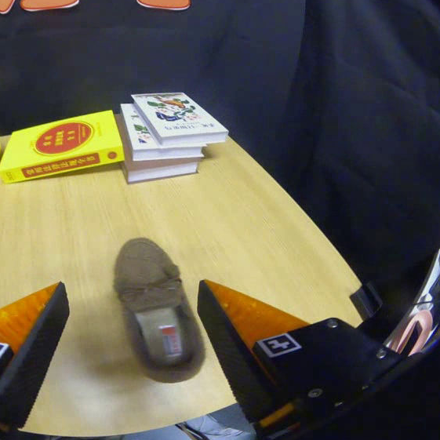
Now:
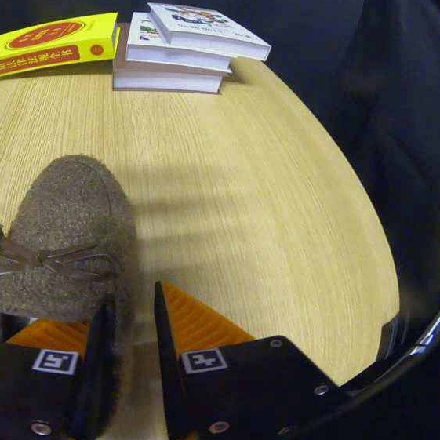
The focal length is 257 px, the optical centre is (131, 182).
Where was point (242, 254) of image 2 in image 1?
[235, 274]
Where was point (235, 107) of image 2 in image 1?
[209, 181]
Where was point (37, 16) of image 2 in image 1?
[40, 110]
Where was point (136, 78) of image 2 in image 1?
[142, 173]
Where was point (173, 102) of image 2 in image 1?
[170, 187]
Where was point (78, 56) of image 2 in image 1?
[98, 161]
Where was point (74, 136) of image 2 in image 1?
[116, 223]
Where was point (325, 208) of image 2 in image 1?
[279, 239]
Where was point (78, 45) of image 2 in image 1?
[99, 152]
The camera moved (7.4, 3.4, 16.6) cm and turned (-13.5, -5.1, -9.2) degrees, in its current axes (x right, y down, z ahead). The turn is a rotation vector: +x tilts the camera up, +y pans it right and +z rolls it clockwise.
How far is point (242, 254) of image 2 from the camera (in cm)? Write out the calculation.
Match in image 1: (235, 274)
Lens distortion: too large to triangulate
Depth by eye ≈ 18.0 cm
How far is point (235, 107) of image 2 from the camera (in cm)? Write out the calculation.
Match in image 1: (209, 181)
Lens distortion: too large to triangulate
Depth by eye ≈ 33.6 cm
